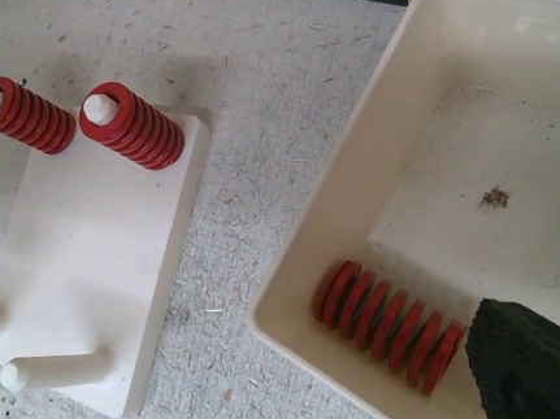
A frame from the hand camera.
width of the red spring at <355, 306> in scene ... 28 mm
